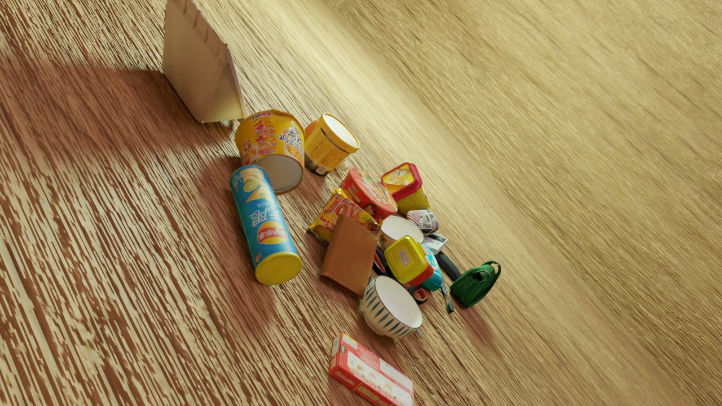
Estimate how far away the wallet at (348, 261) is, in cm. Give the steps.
Edge pixels: (361, 225), (341, 287)
Actual span across the view ≈ 12.2 cm
Span in the image = √((361 - 341)² + (287 - 225)²) = 65 px
Focal length ≈ 520 px
Depth = focal length × actual span / span in the image = 520 × 12.2 / 65 = 97.6 cm
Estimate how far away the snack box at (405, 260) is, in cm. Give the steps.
Edge pixels: (397, 240), (419, 284)
Actual span across the view ≈ 10.5 cm
Span in the image = √((419 - 397)² + (284 - 240)²) = 49 px
Depth = focal length × actual span / span in the image = 520 × 10.5 / 49 = 111.4 cm
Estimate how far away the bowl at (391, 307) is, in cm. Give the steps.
Edge pixels: (391, 278), (391, 338)
Actual span across the view ≈ 10.7 cm
Span in the image = 338 - 278 = 60 px
Depth = focal length × actual span / span in the image = 520 × 10.7 / 60 = 92.7 cm
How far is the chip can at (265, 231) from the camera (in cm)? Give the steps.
Edge pixels: (243, 166), (282, 283)
Actual span across the view ≈ 20.1 cm
Span in the image = √((282 - 243)² + (283 - 166)²) = 123 px
Depth = focal length × actual span / span in the image = 520 × 20.1 / 123 = 85.0 cm
